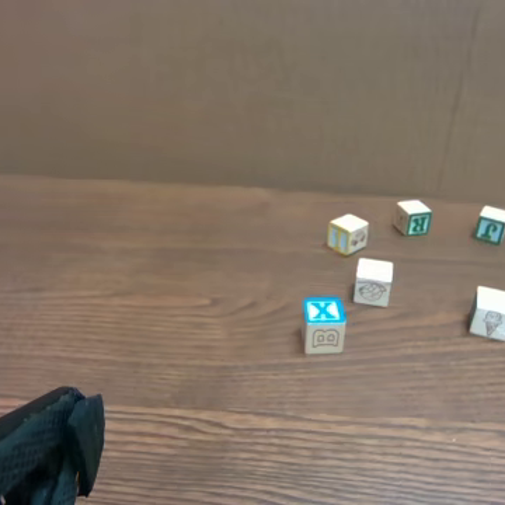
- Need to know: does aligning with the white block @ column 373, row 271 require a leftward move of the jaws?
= no
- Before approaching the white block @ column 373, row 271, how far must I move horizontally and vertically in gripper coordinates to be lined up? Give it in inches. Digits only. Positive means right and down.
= [2.1, 4.6]
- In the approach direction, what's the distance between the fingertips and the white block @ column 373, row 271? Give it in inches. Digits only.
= 11.0
